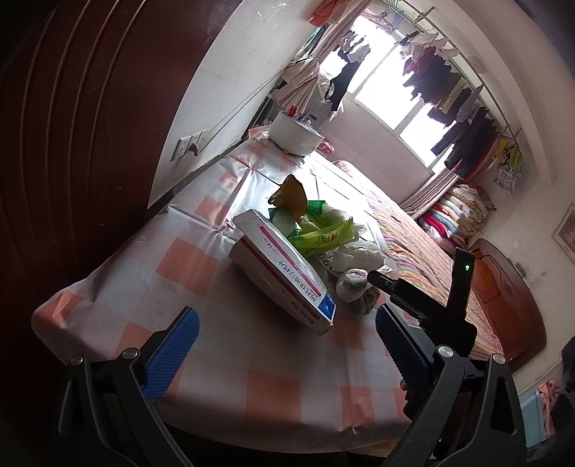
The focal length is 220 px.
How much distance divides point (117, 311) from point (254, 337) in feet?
0.43

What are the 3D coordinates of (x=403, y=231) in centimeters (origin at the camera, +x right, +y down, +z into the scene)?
(58.3, -6.1, 99.9)

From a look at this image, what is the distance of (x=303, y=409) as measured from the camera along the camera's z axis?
0.545 ft

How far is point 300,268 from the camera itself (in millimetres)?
242

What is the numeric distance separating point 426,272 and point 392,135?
2.42m

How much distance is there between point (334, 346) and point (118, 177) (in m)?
0.32

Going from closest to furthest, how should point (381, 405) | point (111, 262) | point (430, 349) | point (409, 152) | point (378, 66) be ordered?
1. point (430, 349)
2. point (111, 262)
3. point (381, 405)
4. point (378, 66)
5. point (409, 152)

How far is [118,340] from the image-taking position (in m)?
0.12

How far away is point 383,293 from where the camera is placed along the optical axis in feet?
1.41

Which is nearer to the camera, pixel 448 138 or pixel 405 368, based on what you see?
pixel 405 368

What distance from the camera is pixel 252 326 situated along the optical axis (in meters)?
0.21

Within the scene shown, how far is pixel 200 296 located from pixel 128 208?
0.549 ft

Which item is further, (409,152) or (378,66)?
(409,152)

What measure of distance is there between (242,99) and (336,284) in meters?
1.04

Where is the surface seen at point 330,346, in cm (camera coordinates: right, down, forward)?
(5.2, 12.5, 24.4)

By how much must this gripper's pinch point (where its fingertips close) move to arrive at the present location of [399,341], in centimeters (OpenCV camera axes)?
(5.0, 0.9, -4.8)

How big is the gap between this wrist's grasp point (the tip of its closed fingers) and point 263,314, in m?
0.11

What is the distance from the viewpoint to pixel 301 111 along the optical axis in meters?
1.62

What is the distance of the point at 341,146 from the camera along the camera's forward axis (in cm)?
254.2

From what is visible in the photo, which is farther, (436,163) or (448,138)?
(436,163)

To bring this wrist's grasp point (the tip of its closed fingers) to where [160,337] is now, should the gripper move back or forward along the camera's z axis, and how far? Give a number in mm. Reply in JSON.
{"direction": "back", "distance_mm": 54}

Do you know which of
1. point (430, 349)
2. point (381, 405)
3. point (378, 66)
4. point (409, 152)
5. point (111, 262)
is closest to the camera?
point (430, 349)

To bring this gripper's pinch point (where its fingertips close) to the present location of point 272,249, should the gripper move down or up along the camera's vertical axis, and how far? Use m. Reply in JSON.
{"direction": "up", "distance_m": 0.029}

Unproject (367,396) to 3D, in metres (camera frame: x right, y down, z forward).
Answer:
(0.099, 0.189, 0.214)

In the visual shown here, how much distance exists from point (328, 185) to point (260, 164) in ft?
1.00

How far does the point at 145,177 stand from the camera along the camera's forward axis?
9.39 inches

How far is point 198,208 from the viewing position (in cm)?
27.9
